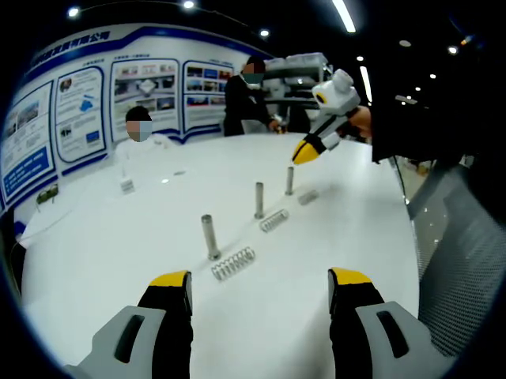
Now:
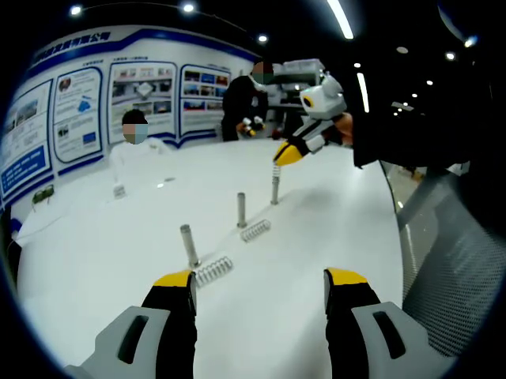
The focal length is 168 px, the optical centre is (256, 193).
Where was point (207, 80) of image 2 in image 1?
[210, 76]
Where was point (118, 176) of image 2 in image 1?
[126, 171]
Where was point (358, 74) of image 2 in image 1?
[361, 68]
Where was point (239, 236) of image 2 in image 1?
[258, 226]
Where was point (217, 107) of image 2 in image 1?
[220, 102]
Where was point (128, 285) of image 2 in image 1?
[143, 282]
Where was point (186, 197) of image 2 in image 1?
[198, 190]
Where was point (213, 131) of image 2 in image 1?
[217, 126]
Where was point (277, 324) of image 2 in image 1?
[305, 313]
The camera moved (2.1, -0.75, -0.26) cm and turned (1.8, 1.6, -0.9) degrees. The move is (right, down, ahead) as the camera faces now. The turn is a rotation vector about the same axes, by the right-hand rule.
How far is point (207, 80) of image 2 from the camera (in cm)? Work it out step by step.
Match in image 1: (210, 76)
Lens distortion: too large to triangulate
Depth ≈ 204.4 cm
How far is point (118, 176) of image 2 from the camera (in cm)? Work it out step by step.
Match in image 1: (126, 171)
Lens distortion: too large to triangulate
Depth ≈ 51.1 cm
